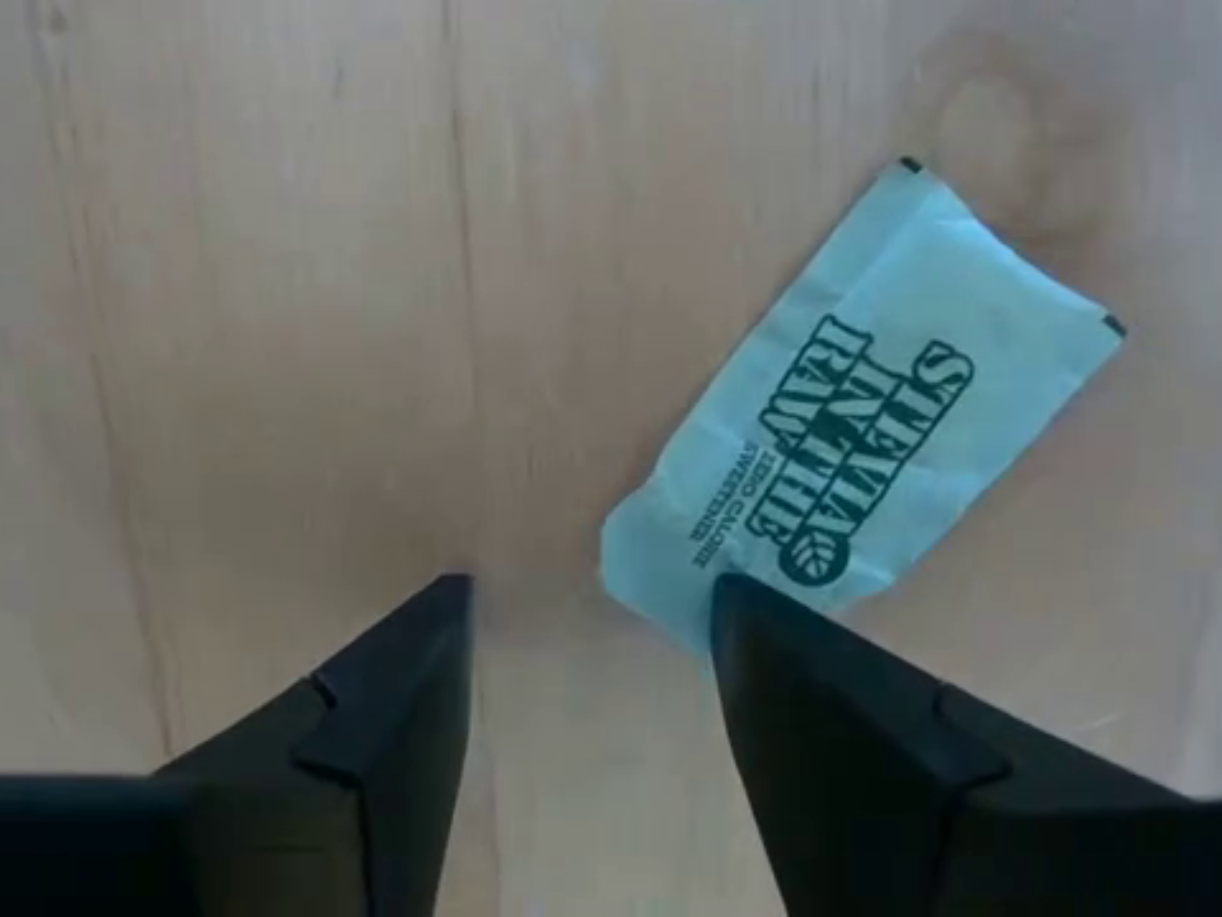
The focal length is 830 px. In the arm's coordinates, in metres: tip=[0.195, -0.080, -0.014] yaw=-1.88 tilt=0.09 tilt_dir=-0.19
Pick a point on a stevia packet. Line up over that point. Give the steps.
Stevia packet: pixel (859, 431)
Spot straight below the gripper: (567, 609)
Error right in the picture ≈ 0.033 m
Error up in the picture ≈ 0.025 m
Picture right, in the arm's axes = (cos(yaw), sin(yaw)) = (cos(-1.88), sin(-1.88)) = (-0.304, -0.953)
Picture up, in the arm's axes = (-sin(yaw), cos(yaw)) = (0.953, -0.304)
Move = error right × picture right + error up × picture up = 0.033 × (-0.304, -0.953) + 0.025 × (0.953, -0.304) = (0.014, -0.039) m
Goal = tip + move = (0.195, -0.080) + (0.014, -0.039) = (0.209, -0.119) m
Distance to move = √(0.014² + (-0.039)²) = 0.041 m
Lined up before the move (within 0.02 m)? 0.041 ≥ 0.02, so no
